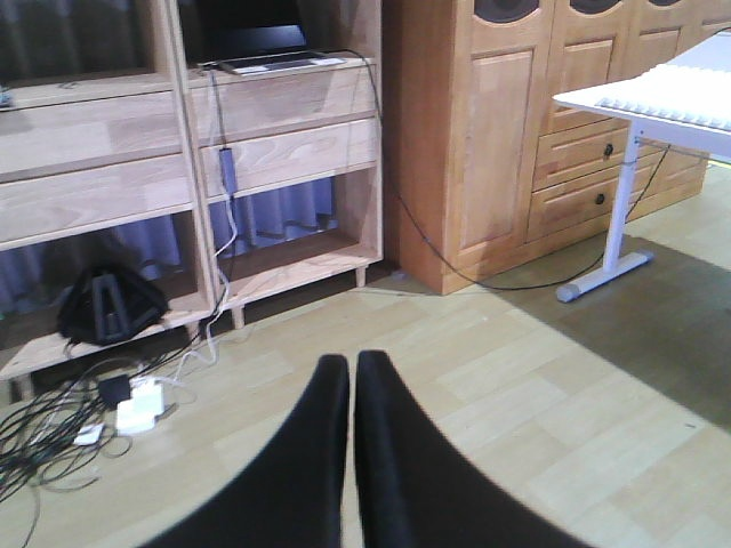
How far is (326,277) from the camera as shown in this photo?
2.051 m

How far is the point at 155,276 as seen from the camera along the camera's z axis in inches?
74.66

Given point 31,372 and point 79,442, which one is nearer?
point 79,442

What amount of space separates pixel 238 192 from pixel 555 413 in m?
1.006

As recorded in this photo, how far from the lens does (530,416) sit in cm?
140.6

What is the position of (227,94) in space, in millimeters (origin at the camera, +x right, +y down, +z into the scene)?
(-315, -395, 1436)

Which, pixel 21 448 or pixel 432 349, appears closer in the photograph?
pixel 21 448

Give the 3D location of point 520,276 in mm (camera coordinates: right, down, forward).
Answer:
(599, 97, 2016)

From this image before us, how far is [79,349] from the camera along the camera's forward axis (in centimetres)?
150.7

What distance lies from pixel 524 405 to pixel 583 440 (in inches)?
6.16

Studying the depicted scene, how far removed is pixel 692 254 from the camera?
213.3 cm

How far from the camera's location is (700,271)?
6.639 feet

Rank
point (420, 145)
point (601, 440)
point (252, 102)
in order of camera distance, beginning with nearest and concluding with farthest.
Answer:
point (601, 440) < point (252, 102) < point (420, 145)

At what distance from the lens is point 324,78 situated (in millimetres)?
1564

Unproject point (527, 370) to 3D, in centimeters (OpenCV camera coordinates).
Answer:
(48.2, 33.3, 156.2)

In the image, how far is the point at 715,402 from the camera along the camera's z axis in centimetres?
142.8

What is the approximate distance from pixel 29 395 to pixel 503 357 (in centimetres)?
129.5

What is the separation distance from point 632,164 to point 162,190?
55.54 inches

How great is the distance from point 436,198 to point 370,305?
1.368 feet

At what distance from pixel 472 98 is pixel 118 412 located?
50.39 inches

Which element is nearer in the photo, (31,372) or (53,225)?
(53,225)

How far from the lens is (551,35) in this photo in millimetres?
1734

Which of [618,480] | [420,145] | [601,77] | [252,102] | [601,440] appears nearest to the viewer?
[618,480]
